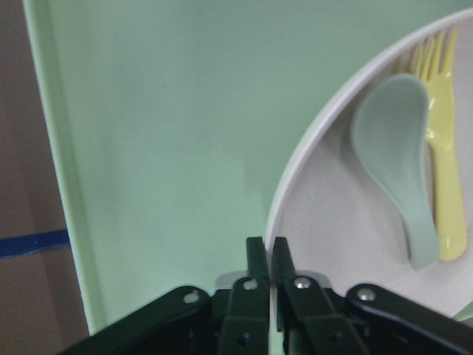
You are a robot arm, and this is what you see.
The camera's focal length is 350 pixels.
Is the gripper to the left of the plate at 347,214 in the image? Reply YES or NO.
YES.
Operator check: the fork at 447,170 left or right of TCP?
Right.
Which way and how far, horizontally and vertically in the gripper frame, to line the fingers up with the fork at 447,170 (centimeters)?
Right by 9.5 centimeters and up by 3.6 centimeters.
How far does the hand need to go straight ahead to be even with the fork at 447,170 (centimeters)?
3.2 centimeters.
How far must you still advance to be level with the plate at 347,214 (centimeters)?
2.7 centimeters.
